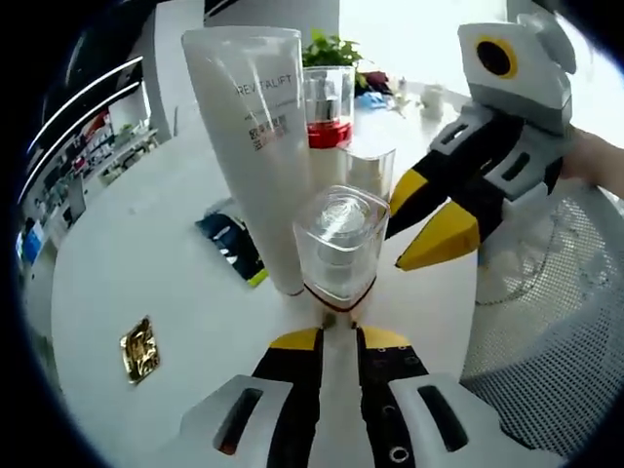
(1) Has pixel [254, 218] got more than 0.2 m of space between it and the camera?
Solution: nope
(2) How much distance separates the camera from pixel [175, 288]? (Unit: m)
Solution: roughly 0.175 m
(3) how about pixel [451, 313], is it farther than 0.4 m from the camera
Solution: nope
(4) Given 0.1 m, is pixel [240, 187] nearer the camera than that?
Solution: yep
